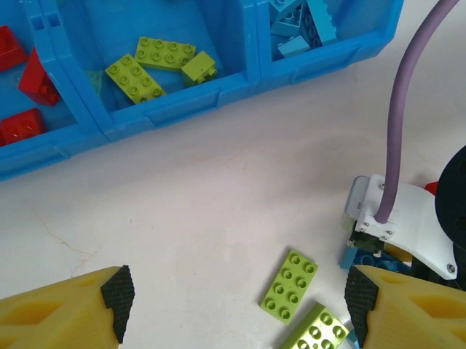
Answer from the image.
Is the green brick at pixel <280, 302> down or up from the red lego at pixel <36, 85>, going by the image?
Down

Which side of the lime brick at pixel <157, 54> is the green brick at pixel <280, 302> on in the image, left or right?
Right

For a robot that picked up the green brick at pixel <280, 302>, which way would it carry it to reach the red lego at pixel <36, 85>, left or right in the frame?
Left

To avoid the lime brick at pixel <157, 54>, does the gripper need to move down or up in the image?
Down

